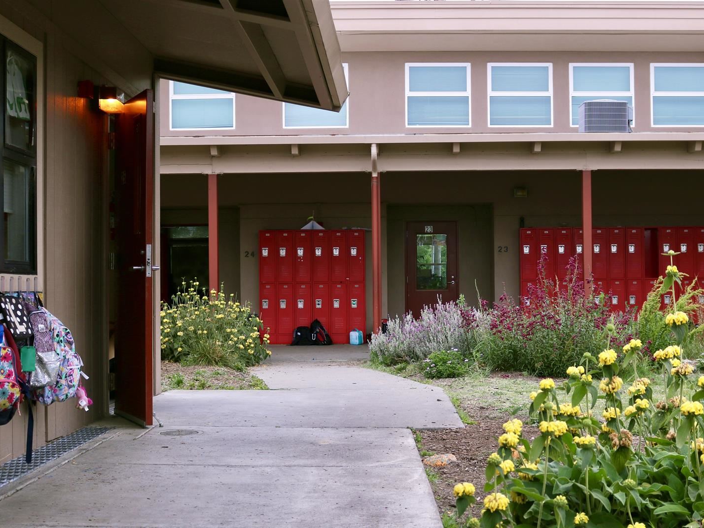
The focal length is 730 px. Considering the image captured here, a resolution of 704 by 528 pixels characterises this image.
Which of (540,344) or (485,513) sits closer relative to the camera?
(485,513)

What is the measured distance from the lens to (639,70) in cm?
1387

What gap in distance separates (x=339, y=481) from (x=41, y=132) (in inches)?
114

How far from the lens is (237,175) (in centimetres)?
1448

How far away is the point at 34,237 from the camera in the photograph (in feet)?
15.0

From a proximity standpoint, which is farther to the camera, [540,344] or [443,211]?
[443,211]

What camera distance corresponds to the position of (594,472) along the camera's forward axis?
2674 millimetres

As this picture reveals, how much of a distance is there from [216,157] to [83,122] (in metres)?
6.75

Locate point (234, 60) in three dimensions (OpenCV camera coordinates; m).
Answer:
(-1.02, -1.76, 6.30)

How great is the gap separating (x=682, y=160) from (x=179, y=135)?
29.1 ft

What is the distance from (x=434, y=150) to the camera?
11986mm

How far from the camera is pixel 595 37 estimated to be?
44.7 feet

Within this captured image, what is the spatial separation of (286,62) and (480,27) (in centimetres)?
834

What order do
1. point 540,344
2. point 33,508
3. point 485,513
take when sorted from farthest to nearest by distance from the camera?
1. point 540,344
2. point 33,508
3. point 485,513

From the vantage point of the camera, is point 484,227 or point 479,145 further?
point 484,227

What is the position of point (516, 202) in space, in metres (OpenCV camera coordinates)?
(3.24, -1.21, 14.36)

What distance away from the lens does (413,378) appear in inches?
344

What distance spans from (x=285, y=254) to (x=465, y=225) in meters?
3.72

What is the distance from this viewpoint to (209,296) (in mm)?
10861

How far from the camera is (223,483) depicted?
3.85m

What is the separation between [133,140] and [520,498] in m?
3.91

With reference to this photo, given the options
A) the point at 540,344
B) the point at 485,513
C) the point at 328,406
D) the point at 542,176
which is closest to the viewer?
the point at 485,513

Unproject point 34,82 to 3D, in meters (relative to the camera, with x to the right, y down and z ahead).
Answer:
(-2.00, -1.15, 4.59)
